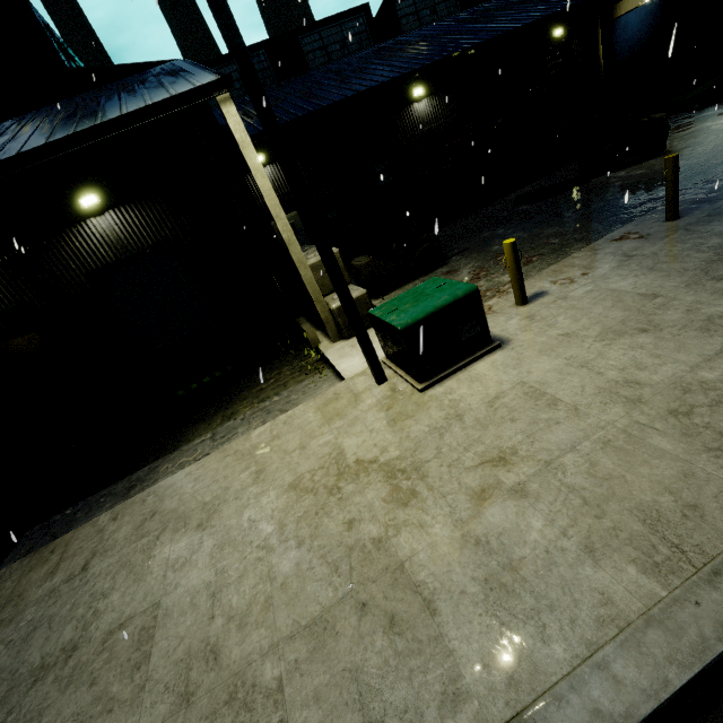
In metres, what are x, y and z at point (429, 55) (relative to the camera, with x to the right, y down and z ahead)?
(2.66, -11.91, 14.09)

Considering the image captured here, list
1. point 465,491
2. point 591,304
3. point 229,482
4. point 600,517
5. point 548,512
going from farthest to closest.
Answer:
point 591,304
point 229,482
point 465,491
point 548,512
point 600,517

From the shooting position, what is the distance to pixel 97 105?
26.1 feet

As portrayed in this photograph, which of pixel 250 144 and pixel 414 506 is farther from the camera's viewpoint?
pixel 250 144

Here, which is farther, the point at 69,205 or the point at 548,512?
the point at 69,205

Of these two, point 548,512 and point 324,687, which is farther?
point 548,512

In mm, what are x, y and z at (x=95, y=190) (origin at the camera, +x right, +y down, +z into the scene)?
(-8320, -5352, 11305)

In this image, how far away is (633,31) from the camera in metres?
20.8

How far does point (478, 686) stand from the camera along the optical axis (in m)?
2.36

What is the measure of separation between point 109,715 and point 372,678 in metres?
2.43

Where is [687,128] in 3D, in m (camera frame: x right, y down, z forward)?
(12.45, -8.91, 13.80)

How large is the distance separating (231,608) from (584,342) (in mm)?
5283

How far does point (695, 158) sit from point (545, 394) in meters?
11.3

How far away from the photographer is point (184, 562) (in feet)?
14.2

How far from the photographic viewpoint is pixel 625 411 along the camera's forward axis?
12.3 feet

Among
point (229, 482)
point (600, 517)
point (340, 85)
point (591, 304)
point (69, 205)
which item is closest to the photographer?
point (600, 517)

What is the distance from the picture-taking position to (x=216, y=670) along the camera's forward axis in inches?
122

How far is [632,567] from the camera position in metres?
2.58

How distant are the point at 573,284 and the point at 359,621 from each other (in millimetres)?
6270

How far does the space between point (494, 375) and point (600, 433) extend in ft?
5.39

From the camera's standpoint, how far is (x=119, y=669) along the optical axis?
345 centimetres

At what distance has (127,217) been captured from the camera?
11.8 metres

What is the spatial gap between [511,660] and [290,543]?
7.68 feet
